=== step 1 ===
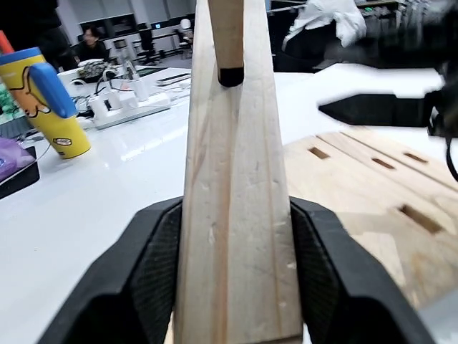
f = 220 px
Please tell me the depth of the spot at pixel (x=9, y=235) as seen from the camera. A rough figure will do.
Roughly 31 centimetres.
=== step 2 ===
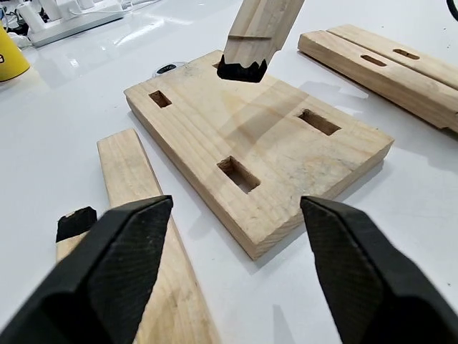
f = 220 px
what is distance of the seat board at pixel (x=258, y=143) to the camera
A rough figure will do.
17 centimetres or so.
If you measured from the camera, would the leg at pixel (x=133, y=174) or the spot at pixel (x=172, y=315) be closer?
I'd say the spot at pixel (x=172, y=315).
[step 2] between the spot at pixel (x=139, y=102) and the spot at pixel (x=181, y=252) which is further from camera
The more distant is the spot at pixel (x=139, y=102).
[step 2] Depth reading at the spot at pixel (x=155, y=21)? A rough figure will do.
48 centimetres or so.
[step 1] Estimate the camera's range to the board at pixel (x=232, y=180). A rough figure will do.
9 centimetres or so.
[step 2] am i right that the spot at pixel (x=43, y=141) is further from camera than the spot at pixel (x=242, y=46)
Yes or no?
yes
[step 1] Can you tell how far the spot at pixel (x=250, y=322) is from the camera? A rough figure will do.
The spot at pixel (x=250, y=322) sits about 7 centimetres away.
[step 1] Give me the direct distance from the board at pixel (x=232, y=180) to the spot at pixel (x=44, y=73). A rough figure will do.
50 centimetres or so.
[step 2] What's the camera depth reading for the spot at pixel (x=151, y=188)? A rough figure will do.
16 centimetres from the camera.
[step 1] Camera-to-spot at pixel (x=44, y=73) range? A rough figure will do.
Somewhere near 39 centimetres.
